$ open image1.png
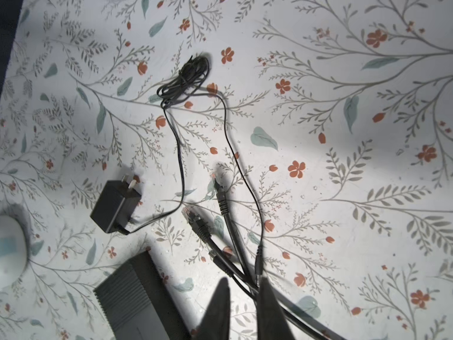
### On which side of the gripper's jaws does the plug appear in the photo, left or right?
left

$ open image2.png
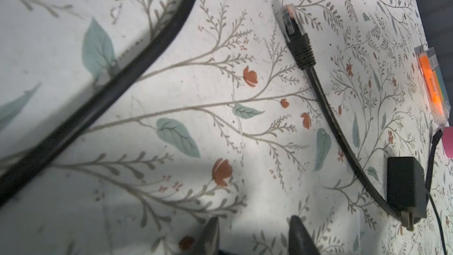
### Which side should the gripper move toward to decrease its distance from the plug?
right

